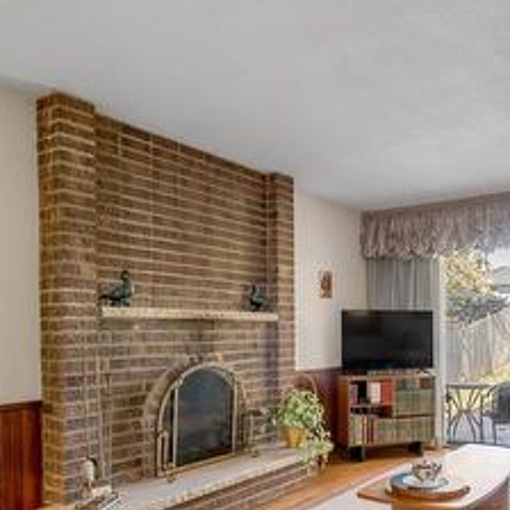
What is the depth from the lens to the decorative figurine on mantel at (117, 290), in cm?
326.6
